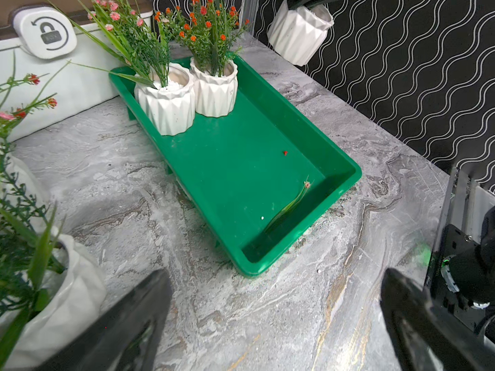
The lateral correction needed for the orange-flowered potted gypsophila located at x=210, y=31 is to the left.
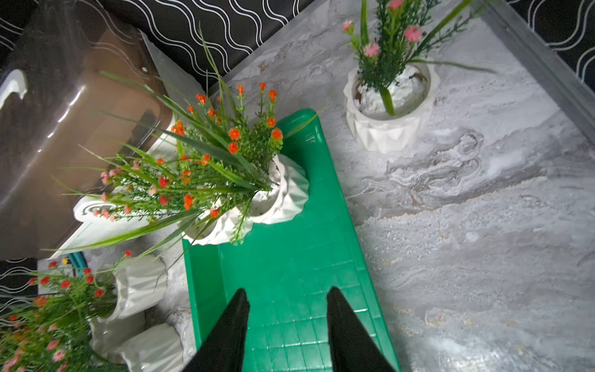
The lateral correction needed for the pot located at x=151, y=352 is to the left.
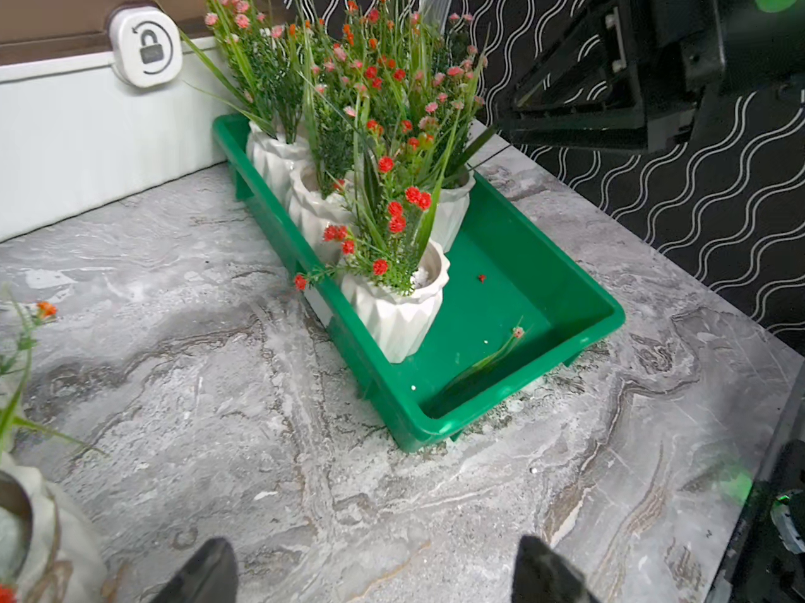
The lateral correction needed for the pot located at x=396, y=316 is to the right.
